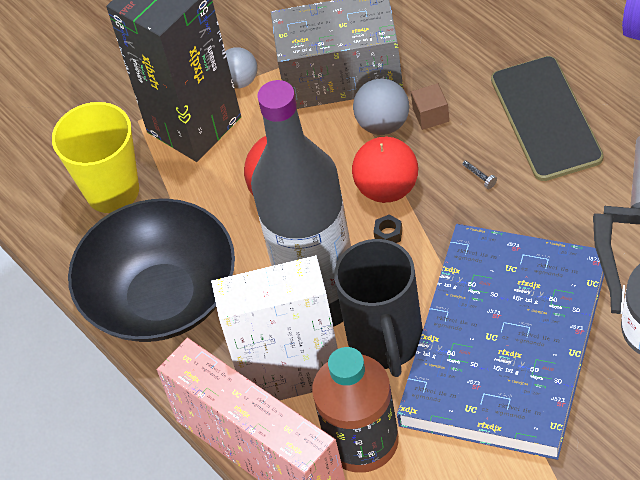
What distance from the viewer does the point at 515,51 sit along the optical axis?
1.784 metres

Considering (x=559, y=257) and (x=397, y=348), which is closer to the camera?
(x=397, y=348)

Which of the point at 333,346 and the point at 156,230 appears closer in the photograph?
the point at 333,346

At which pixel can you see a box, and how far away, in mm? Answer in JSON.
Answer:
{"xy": [335, 48], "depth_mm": 1711}

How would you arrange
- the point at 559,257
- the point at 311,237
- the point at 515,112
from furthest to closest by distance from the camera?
the point at 515,112 > the point at 559,257 > the point at 311,237

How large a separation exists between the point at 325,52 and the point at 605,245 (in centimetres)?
50.0

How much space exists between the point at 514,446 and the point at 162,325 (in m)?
0.358

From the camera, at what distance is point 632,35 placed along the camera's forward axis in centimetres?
136.1

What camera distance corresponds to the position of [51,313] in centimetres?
256.4

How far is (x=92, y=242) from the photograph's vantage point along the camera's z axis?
5.442 feet

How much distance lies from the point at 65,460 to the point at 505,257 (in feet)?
3.318

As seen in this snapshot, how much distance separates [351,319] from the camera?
153.1 centimetres

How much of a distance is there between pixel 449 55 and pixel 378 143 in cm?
18.2

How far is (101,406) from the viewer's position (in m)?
2.460

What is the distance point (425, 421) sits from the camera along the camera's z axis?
1.527 meters

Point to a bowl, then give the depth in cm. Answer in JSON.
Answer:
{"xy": [150, 269], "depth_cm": 167.4}

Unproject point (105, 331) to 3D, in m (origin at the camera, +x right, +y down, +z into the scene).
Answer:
(-0.199, 0.085, 1.586)

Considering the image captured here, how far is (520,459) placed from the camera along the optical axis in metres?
1.512

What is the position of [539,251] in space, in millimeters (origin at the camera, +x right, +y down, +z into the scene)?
(206, 11, 1608)
